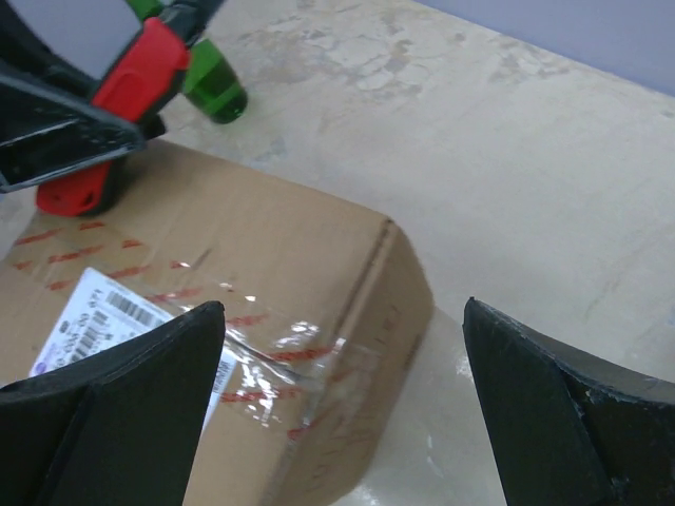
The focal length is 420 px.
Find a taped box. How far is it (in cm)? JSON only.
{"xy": [317, 279], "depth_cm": 21.1}
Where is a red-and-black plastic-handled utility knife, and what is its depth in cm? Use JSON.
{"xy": [128, 90], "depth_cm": 22.3}
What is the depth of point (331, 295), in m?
0.206
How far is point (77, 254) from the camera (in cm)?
26.6
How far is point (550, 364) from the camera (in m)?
0.089
